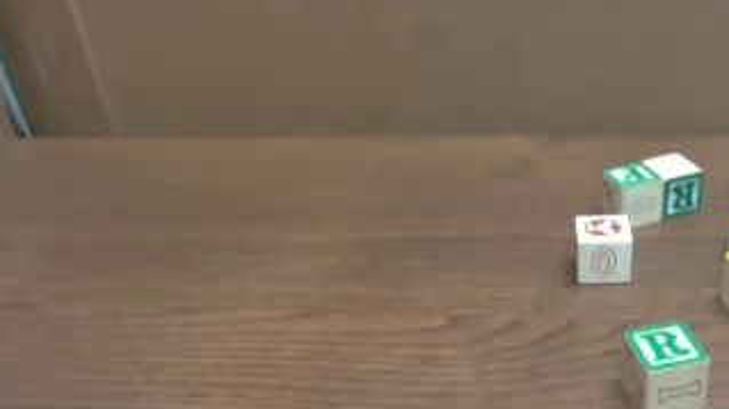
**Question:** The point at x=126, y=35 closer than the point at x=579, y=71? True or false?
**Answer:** False.

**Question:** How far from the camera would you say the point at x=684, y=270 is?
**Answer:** About 409 mm.

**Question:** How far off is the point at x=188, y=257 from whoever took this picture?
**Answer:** About 511 mm.

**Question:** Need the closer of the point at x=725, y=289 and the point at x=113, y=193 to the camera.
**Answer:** The point at x=725, y=289.

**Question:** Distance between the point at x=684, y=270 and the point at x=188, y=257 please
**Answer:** About 315 mm.

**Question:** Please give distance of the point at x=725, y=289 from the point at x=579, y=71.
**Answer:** About 262 mm.

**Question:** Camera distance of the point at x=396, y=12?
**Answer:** About 612 mm.

